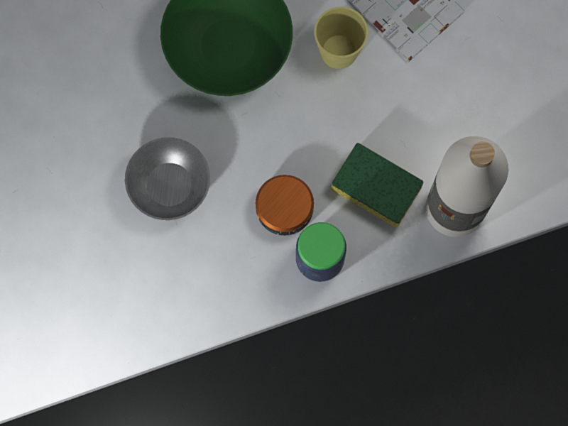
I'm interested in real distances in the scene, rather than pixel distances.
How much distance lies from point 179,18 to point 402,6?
33.6cm

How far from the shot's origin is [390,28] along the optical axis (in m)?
2.220

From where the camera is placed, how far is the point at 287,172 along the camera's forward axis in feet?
7.156

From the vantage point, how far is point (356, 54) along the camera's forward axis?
2142 mm

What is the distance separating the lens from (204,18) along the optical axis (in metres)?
2.227

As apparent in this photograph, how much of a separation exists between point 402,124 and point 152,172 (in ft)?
1.242

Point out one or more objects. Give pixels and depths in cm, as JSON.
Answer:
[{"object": "cup", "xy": [340, 36], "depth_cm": 222.3}, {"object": "jar", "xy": [320, 251], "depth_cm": 205.3}]

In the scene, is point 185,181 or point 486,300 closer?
point 185,181

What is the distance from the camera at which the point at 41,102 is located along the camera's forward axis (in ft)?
7.236

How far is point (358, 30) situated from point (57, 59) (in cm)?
45.5

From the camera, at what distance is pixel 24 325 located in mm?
2132

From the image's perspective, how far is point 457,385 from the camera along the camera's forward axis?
2.720 metres

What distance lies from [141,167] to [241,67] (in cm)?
21.4

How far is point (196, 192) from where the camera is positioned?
216.2cm

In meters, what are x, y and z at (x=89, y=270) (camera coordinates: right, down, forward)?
(-0.283, 0.083, 2.149)

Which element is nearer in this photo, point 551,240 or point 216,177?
point 216,177

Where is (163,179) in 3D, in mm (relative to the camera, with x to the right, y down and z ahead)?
(-177, -50, 2175)
